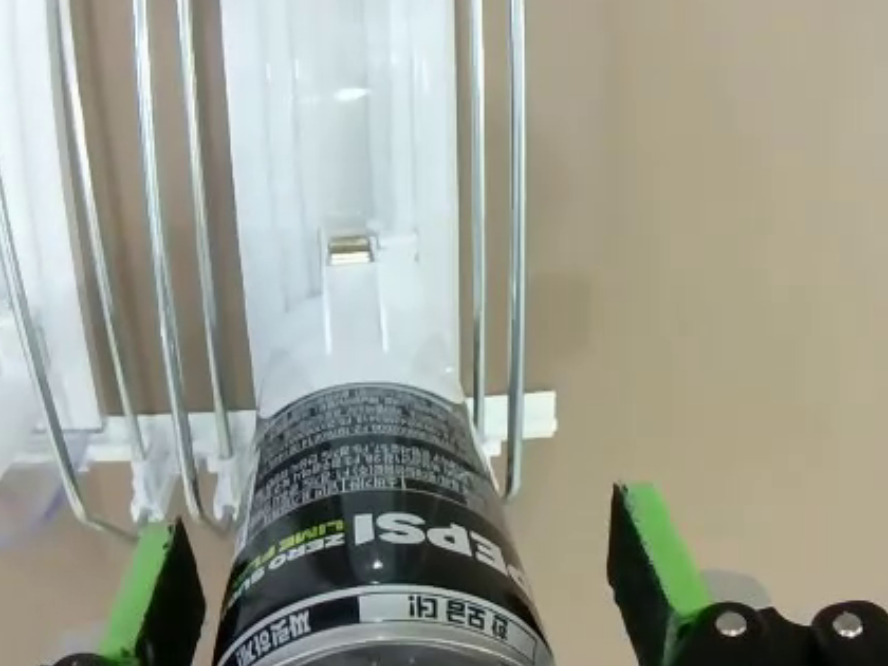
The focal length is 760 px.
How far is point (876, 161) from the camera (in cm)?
23.1
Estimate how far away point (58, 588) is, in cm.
26.8
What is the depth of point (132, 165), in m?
0.215
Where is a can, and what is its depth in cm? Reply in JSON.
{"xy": [381, 648], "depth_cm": 9.8}
